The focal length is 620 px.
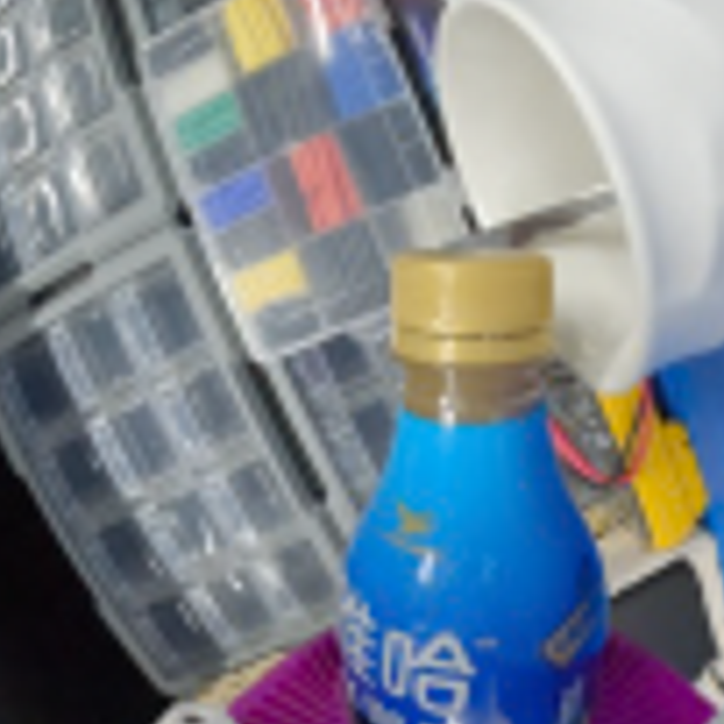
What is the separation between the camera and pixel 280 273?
0.318 m

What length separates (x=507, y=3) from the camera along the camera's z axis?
8.3 cm

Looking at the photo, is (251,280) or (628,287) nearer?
(628,287)

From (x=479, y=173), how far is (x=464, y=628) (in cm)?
10.2

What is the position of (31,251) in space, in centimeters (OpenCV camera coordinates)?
(-21.2, -6.9, 34.8)

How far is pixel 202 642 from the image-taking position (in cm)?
38.9

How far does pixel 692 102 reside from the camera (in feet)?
0.235

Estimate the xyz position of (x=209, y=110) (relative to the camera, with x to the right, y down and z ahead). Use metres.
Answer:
(-0.085, -0.132, 0.303)

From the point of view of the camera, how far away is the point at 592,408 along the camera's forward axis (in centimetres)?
29.8

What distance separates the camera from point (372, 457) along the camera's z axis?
15.02 inches

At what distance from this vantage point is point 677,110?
0.071 m

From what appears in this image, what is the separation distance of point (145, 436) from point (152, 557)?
0.082 meters

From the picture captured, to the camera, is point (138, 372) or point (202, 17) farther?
point (138, 372)

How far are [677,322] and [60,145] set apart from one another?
14.82 inches

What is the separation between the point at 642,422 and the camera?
274 mm

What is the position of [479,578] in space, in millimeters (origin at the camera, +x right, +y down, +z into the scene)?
(17, 33, 90)

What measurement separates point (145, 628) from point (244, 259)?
261 mm

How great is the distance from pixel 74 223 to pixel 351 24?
201 mm

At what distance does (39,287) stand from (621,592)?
393 millimetres

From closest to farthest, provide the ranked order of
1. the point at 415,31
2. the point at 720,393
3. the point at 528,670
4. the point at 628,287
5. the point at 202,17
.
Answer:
1. the point at 528,670
2. the point at 628,287
3. the point at 720,393
4. the point at 415,31
5. the point at 202,17

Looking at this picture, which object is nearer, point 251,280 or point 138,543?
point 251,280

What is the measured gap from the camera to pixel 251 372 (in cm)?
36.9

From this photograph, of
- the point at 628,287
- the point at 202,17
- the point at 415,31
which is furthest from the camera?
the point at 202,17
